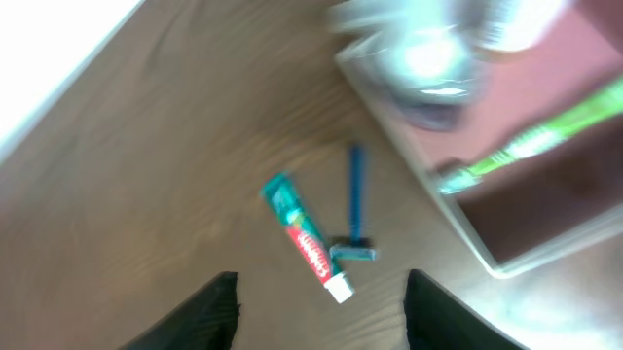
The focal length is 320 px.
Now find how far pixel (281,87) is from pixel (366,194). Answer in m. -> About 0.156 m
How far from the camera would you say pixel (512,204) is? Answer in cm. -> About 27.6 cm
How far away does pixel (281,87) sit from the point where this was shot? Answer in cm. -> About 36.2 cm
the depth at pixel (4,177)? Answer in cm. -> About 51.9 cm
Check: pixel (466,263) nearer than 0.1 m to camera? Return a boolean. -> False
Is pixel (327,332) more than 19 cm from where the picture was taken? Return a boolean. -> True
